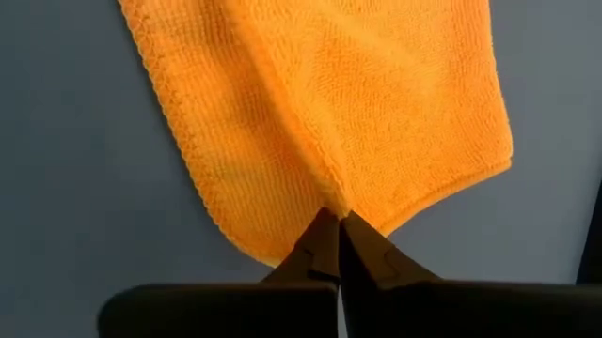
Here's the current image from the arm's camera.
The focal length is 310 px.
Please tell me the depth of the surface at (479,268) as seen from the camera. 8.4 in
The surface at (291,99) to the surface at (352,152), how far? 1.4 in
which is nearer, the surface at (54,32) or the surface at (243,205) The surface at (54,32)
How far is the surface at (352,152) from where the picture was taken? 5.2 in
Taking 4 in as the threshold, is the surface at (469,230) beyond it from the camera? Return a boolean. True
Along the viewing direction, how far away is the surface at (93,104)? 3.7 in
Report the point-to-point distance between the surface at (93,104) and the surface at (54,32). 0.9 in
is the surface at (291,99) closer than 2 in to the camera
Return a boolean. False
